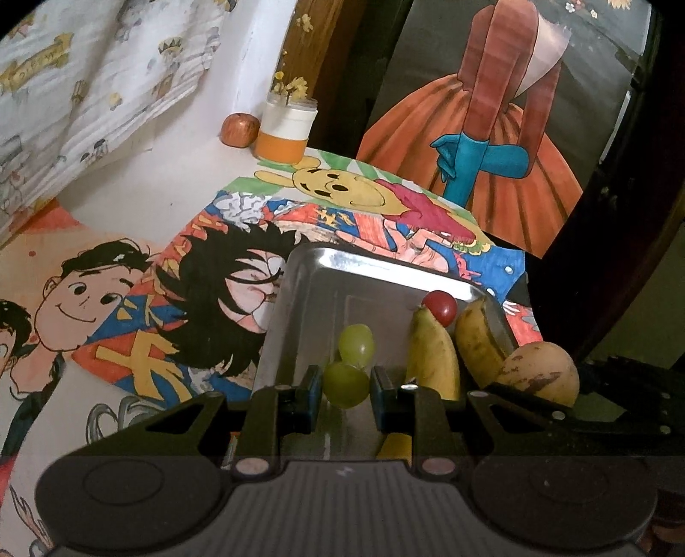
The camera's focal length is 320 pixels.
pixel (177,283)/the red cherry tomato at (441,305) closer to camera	Pixel (177,283)
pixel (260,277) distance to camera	24 cm
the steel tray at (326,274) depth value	27 cm
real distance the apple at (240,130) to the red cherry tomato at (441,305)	42 cm
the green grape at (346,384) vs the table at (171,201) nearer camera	The green grape
